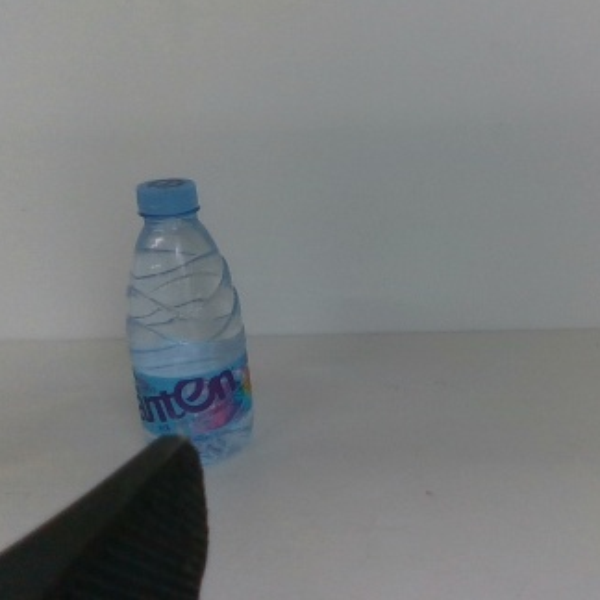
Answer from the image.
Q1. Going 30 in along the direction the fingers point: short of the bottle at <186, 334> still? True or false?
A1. False.

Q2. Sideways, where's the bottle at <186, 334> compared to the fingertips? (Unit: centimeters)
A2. Maybe 13.3 cm left.

